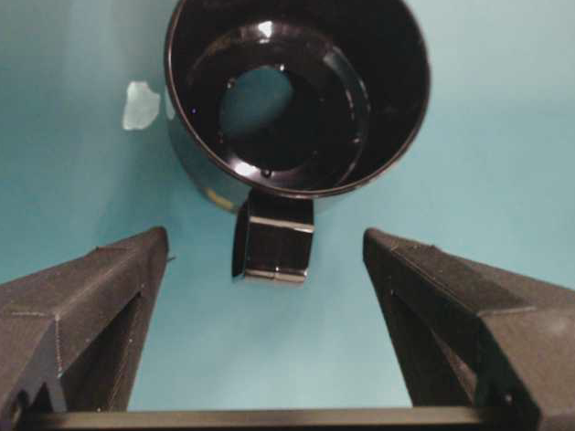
**Question:** What depth does the camera see the handle @ (273, 244) at?
**Answer:** About 15.0 cm from the camera.

**Question:** Does the spot at pixel (133, 359) appear deeper in the image than the spot at pixel (86, 130)? Answer yes or no.
**Answer:** no

**Question:** Can you tell me whether the spot at pixel (554, 155) or the spot at pixel (199, 295) is closer to the camera?
**Answer:** The spot at pixel (199, 295), it seems.

